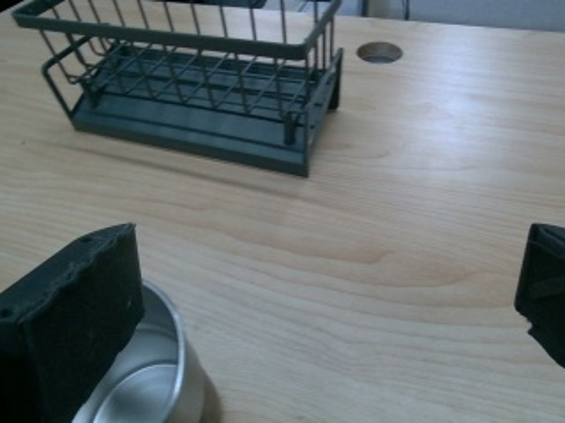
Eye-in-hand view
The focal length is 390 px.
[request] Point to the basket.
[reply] column 191, row 80
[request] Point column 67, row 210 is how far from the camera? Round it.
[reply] The picture puts point column 67, row 210 at a depth of 30 cm.
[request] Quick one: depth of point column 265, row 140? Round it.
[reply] Point column 265, row 140 has a depth from the camera of 30 cm.
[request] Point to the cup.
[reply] column 147, row 378
